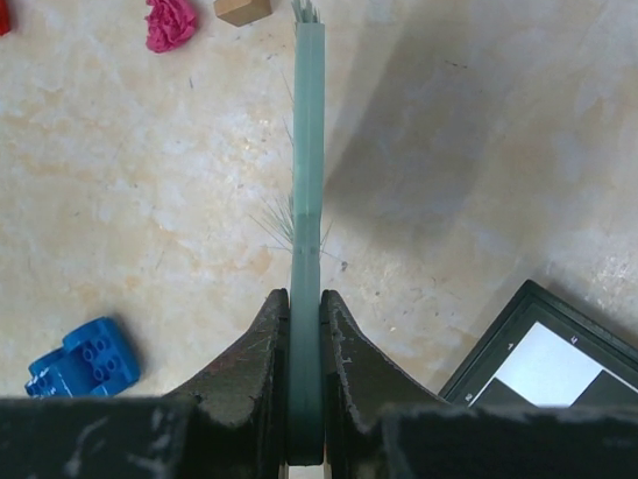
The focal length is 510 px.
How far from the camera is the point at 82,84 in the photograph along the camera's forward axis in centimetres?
36.8

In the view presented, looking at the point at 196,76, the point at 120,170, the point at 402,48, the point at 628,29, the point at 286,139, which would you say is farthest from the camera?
the point at 120,170

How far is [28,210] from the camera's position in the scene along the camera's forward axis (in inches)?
16.08

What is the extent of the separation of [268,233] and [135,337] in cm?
14.2

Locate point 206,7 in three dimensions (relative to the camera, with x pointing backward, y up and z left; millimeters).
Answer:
(-319, 148, 72)

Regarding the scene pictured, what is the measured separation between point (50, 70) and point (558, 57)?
351 millimetres

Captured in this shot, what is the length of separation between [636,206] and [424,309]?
118mm

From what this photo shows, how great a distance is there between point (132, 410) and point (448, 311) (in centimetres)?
26.4

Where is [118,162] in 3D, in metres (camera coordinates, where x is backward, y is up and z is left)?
(-0.364, 0.056, 0.146)

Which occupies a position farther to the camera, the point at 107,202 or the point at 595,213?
the point at 107,202

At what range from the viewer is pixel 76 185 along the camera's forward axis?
38.3cm

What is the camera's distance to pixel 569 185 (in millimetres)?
249

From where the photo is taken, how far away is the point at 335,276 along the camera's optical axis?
0.307 metres

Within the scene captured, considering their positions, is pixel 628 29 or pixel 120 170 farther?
pixel 120 170

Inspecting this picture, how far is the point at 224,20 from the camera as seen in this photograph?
0.972ft

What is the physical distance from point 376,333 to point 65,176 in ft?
0.873

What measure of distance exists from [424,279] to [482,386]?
64 millimetres

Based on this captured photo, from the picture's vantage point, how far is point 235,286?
0.336m

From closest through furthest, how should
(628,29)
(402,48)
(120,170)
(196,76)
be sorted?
(628,29) < (402,48) < (196,76) < (120,170)

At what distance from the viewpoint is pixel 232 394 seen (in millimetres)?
78

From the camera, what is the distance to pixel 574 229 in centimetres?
25.1

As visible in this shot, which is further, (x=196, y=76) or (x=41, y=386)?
(x=41, y=386)

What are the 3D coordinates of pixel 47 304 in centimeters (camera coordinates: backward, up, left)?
(-41.3, -5.4, 22.3)
